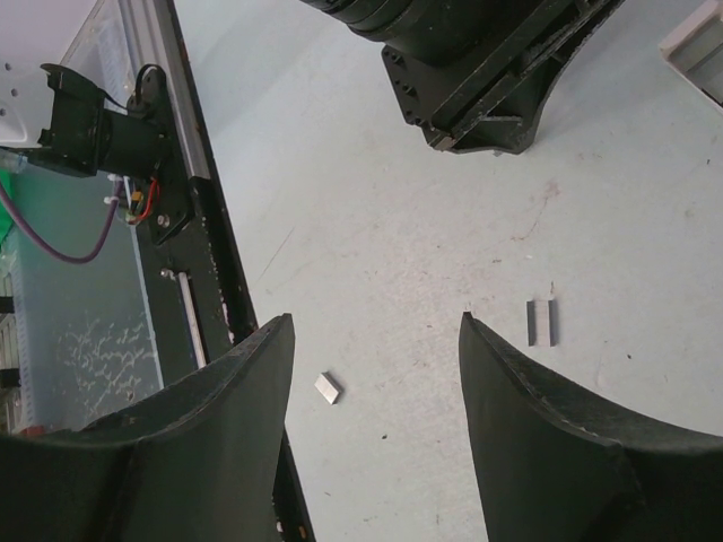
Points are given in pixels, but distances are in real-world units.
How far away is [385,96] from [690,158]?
205 mm

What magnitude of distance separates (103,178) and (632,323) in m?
0.63

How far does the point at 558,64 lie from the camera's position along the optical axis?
0.21 meters

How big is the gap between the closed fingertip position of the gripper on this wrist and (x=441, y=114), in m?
0.10

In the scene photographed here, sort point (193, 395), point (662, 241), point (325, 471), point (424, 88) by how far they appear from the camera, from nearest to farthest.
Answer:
point (193, 395)
point (424, 88)
point (662, 241)
point (325, 471)

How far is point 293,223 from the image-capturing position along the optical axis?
0.41 m

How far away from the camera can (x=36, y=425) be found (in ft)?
2.32

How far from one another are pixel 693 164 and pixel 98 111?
48.1 centimetres

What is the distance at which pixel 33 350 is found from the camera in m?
0.74

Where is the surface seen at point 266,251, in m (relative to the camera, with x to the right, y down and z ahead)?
(-0.083, -0.017, 0.430)

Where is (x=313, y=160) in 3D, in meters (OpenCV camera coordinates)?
(-0.039, -0.090, 0.402)

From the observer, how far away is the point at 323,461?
0.37 m

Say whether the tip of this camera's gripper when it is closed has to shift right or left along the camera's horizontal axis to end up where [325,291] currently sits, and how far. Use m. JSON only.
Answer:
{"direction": "left", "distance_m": 0.032}

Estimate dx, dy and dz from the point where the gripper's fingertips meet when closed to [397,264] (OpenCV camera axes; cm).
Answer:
(2.1, -2.1, 19.2)

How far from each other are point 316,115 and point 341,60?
0.156ft

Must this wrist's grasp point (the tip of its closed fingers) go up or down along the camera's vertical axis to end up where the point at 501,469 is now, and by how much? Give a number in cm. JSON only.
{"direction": "down", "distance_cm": 2.4}

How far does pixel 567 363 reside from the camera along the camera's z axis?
26.5 centimetres

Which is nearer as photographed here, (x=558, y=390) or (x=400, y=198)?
(x=558, y=390)

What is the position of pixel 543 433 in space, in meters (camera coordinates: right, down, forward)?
(0.028, 0.025, 0.073)

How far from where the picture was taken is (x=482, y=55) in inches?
7.37

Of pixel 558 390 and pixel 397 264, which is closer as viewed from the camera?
pixel 558 390

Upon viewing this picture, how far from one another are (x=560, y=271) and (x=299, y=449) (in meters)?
0.24

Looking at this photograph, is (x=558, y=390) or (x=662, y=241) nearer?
(x=558, y=390)

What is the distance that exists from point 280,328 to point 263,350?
0.070 ft

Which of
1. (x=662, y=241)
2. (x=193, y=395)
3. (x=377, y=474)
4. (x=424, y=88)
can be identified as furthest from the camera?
(x=377, y=474)

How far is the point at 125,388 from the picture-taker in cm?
55.8

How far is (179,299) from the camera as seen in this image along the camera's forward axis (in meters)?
0.50
